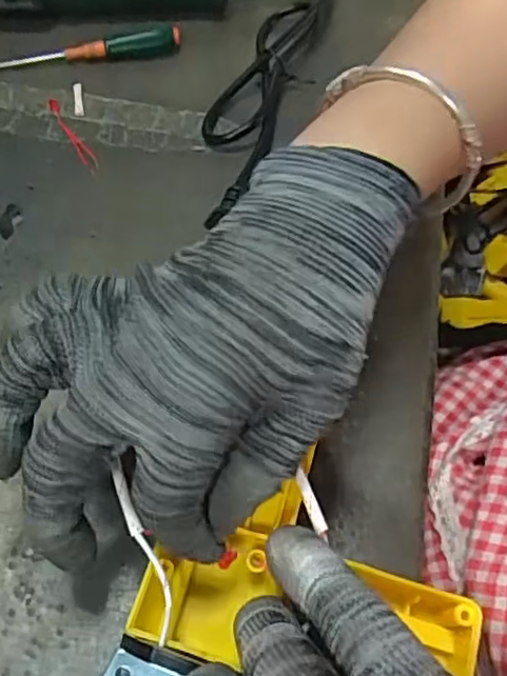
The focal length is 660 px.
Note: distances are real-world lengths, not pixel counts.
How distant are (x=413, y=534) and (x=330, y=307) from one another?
0.427ft

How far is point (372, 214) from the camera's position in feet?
0.707

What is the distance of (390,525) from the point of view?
0.284 meters

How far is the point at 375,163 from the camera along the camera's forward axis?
0.220m

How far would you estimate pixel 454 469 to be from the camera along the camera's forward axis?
35.4 centimetres

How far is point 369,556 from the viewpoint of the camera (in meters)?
0.277

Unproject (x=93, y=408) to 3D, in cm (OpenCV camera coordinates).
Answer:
(-4.9, 2.2, 19.8)

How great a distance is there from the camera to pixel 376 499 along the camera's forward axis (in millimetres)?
287

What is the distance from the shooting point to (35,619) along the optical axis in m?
0.248

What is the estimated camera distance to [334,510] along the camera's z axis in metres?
0.282

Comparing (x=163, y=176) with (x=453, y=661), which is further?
(x=163, y=176)

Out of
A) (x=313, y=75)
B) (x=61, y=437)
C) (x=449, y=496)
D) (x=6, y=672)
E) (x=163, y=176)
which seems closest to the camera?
(x=61, y=437)

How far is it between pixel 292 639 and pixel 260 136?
0.296 metres

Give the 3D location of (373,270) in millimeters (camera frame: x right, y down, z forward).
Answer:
(38, -22, 215)

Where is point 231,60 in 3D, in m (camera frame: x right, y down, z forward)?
(-0.017, -0.197, 0.466)

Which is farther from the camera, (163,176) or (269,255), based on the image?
(163,176)

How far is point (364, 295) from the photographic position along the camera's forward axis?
0.696ft

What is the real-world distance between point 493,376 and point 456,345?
0.280 feet

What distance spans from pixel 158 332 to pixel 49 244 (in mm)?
177

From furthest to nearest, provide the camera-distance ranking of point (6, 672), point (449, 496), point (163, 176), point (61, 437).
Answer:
point (163, 176)
point (449, 496)
point (6, 672)
point (61, 437)

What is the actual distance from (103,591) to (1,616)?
0.040 metres

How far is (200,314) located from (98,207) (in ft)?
0.633
